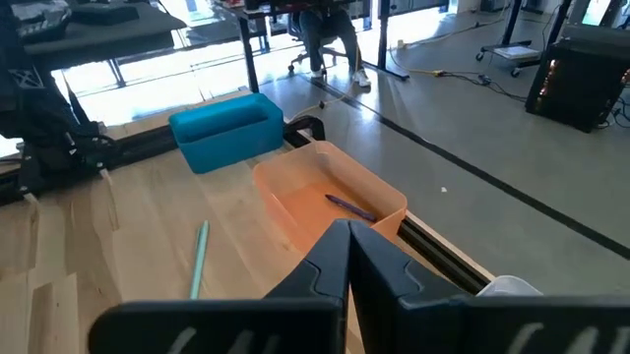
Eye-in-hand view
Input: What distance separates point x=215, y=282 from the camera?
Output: Somewhere near 37.5 centimeters.
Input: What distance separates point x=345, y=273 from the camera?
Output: Somewhere near 6.8 centimeters.
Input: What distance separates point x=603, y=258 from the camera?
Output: Somewhere near 137.6 centimeters.
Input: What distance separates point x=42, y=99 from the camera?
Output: Somewhere near 47.1 centimeters.
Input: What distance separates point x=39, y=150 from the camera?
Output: Somewhere near 50.5 centimeters.
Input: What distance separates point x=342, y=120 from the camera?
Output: Somewhere near 253.5 centimeters.
